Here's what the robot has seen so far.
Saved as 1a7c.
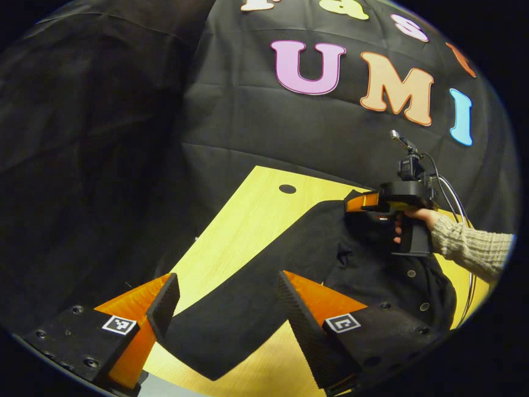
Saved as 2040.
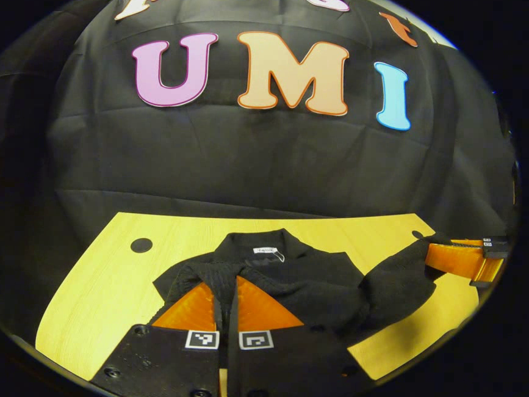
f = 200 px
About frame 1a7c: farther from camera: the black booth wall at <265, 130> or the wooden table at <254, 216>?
black booth wall
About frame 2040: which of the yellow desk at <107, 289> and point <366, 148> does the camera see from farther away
point <366, 148>
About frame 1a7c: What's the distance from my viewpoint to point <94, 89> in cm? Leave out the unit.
23
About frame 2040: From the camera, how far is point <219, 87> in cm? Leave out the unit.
45
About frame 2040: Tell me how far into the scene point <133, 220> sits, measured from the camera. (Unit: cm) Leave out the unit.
40
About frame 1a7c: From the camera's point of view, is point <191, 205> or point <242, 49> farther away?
point <191, 205>
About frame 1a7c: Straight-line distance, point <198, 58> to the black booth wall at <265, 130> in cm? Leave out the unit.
50
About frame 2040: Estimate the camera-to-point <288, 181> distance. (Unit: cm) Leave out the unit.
61
